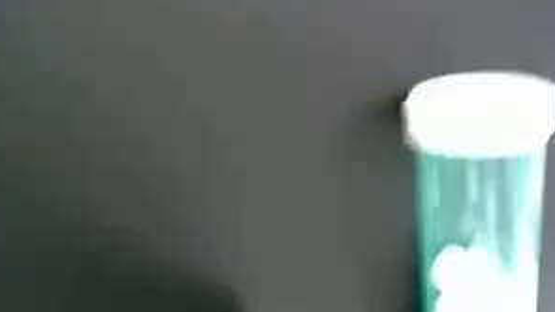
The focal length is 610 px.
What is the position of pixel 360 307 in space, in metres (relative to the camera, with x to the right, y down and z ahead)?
(0.018, 0.032, 0.127)

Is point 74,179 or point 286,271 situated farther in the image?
point 286,271

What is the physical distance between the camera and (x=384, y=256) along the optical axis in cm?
12.8

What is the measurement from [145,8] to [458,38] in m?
0.06

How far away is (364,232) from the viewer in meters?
0.12

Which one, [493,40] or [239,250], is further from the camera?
[493,40]

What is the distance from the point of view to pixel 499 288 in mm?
116

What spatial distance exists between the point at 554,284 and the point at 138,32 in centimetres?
13.0

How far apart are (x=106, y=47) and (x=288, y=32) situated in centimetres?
3.0

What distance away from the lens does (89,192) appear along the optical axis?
0.316ft

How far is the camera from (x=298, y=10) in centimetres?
10.8

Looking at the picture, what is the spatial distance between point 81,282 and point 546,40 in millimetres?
113

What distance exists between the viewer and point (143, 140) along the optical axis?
0.325ft

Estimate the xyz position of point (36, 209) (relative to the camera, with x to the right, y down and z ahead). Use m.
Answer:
(-0.034, 0.008, 0.093)

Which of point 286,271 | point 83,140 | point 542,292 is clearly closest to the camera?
point 83,140

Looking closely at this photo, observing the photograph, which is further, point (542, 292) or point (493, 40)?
point (542, 292)

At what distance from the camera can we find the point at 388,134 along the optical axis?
0.401 ft

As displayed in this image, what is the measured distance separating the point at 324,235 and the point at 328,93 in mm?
28

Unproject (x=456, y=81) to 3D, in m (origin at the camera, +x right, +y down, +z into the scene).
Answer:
(0.037, -0.015, 0.124)

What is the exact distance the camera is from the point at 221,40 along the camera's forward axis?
102mm

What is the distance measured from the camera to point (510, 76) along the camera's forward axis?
137mm

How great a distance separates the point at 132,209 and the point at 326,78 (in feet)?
0.13

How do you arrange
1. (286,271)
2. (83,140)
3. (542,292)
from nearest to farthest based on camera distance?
(83,140)
(286,271)
(542,292)
